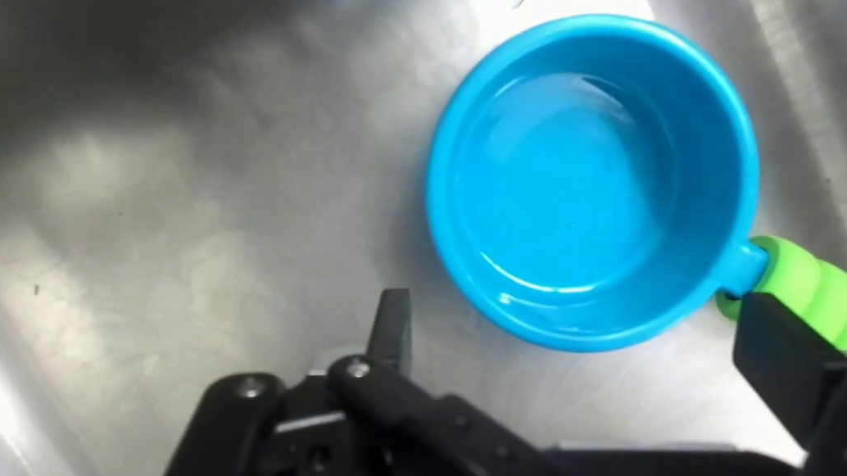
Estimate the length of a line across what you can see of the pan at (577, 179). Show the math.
Physical size ~ 10.3 cm
Edge pixels: (663, 331), (668, 28)
Apparent size = sqrt((668 - 663)**2 + (331 - 28)**2) = 303 px
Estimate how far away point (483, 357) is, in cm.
25.4
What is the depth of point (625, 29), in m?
0.195
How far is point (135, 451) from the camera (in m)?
0.243
